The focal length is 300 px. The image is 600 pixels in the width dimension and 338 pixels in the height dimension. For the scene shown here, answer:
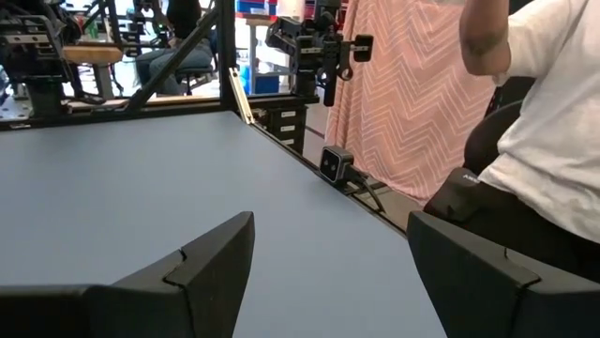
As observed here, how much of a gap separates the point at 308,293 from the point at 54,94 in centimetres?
61.9

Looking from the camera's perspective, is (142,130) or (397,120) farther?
(397,120)

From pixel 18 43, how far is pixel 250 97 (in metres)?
0.460

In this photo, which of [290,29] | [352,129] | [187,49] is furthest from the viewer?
[352,129]

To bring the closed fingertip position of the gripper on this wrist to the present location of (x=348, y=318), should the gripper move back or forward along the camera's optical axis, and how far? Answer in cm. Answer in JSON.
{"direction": "forward", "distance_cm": 14.3}

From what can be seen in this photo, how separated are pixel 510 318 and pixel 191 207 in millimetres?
348

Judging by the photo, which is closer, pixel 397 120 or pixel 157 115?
pixel 157 115

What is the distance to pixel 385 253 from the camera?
32.9 centimetres

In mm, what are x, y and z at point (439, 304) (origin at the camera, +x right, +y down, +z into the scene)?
(39, 38, 86)

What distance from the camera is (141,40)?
1823mm

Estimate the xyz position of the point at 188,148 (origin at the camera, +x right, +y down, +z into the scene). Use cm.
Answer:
(-19.1, -3.9, 50.9)

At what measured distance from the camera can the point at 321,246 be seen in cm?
32.8

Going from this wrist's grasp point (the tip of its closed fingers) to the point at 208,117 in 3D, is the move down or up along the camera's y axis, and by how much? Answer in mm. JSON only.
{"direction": "up", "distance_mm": 138}

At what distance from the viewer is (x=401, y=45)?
207.9cm

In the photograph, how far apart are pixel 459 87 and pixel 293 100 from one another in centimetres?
149.9

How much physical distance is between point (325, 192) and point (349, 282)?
16.1 cm

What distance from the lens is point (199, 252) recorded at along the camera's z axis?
7.3cm

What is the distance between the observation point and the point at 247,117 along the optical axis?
667mm

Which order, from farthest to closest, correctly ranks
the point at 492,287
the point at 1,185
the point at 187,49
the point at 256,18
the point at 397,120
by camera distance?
the point at 256,18, the point at 397,120, the point at 187,49, the point at 1,185, the point at 492,287

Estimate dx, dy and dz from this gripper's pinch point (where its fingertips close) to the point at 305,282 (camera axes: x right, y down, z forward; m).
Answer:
(-0.008, 0.084, 0.173)

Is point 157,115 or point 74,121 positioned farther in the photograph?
point 157,115

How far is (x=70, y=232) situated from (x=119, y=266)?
0.080 metres

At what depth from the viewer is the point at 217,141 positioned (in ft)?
1.801

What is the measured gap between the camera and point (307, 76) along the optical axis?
0.839 metres

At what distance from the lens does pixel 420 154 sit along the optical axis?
86.27 inches

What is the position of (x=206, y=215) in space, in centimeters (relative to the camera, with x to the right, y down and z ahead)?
(-11.1, 5.1, 35.2)

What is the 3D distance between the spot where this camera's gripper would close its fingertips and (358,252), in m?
0.232
